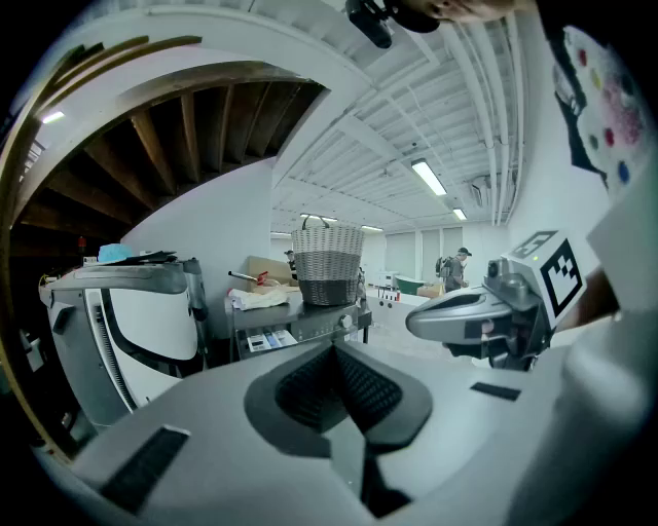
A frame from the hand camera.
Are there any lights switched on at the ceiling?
Yes, several ceiling lights are on.
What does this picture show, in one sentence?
A wide-angle wrist-camera view of a bright indoor workspace shows a dark gripper in front of a cart holding a woven basket, with a wooden staircase at upper left and a person in the background.
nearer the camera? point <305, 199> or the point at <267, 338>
The point at <267, 338> is closer to the camera.
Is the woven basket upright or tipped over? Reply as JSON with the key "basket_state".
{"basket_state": "upright"}
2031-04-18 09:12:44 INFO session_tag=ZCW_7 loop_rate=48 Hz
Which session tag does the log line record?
The session tag recorded is ZCW_7.
